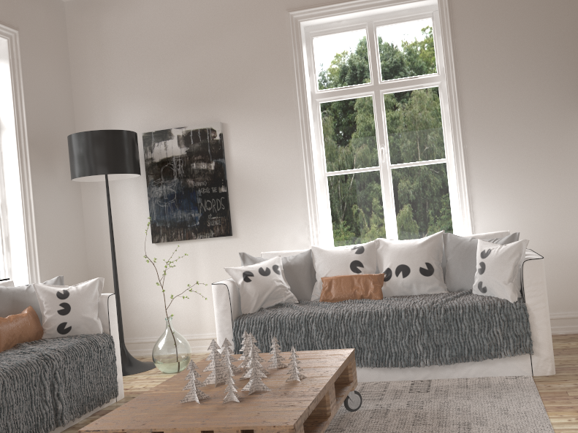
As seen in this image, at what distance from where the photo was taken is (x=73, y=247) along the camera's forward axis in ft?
17.5

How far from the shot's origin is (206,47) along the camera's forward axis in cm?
520

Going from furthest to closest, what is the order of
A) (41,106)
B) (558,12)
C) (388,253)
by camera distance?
(41,106)
(558,12)
(388,253)

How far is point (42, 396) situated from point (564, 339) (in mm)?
3241

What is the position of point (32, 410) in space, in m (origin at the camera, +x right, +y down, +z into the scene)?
(-1.22, 0.92, 3.13)

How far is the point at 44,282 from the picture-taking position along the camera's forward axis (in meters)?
3.96

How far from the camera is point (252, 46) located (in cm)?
510

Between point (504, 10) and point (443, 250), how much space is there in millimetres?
1833

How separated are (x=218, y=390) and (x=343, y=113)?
2992 millimetres

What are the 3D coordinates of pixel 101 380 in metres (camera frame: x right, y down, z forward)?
(-1.06, 0.93, 3.73)

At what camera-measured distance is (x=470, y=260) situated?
12.9 feet

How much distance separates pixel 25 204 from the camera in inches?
191

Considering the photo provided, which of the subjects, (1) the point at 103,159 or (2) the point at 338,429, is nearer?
(2) the point at 338,429

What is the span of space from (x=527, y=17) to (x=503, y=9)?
0.60 feet

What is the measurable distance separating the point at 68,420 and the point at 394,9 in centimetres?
361

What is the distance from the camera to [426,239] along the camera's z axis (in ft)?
13.5

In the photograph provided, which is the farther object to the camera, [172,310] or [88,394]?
[172,310]

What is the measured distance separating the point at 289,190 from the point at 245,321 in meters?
1.42

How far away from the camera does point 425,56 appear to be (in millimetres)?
4948

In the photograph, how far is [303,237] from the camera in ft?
16.4

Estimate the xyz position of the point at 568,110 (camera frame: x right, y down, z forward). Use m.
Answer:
(1.96, -0.74, 4.49)

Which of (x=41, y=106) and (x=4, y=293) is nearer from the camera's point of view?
(x=4, y=293)

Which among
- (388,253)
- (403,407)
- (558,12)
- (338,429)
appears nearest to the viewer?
(338,429)
